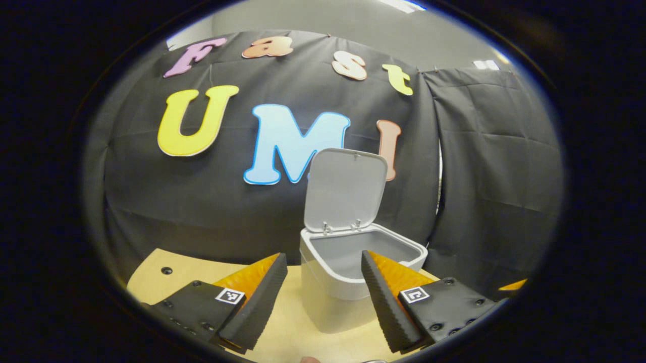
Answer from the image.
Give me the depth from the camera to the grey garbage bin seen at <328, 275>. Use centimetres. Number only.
20.1
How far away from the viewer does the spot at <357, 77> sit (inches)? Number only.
24.9
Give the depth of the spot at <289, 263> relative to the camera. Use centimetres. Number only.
63.9
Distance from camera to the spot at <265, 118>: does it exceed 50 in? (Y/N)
N
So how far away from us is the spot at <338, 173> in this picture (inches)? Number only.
14.2
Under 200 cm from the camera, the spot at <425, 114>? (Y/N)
Y
